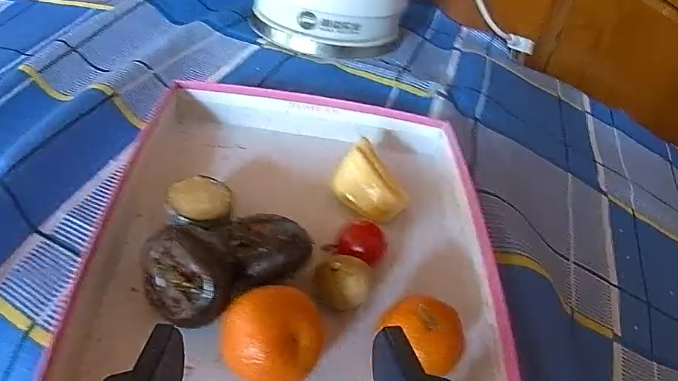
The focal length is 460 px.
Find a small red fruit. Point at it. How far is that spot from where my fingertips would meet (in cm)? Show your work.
Where the fingertips would meet: at (275, 333), depth ≈ 13.1 cm
Small red fruit: at (363, 242), depth ≈ 22.0 cm
Ahead = object depth − fingertip depth = 22.0 − 13.1 = 8.9 cm
Right of the fingertips ≈ 4.3 cm
Down from the fingertips ≈ -2.2 cm
Straight-line distance = √(ahead² + right² + down²) = √(8.9² + 4.3² + (-2.2)²) = 10.1 cm
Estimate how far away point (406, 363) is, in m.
0.098
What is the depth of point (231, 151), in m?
0.289
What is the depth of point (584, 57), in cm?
46.0
